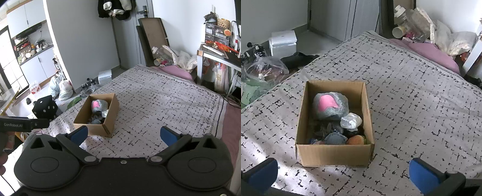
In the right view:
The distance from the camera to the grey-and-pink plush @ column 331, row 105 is 47.1 cm.
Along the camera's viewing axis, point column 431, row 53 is 89.3 cm out.
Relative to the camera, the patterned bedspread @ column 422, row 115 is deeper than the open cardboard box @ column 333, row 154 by 20.7 cm.
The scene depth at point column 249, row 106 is 51.5 cm.
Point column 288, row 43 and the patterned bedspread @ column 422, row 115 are 116.2 cm apart.
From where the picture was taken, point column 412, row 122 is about 56.6 cm away.
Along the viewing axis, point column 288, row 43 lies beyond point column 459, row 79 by 62.0 cm.
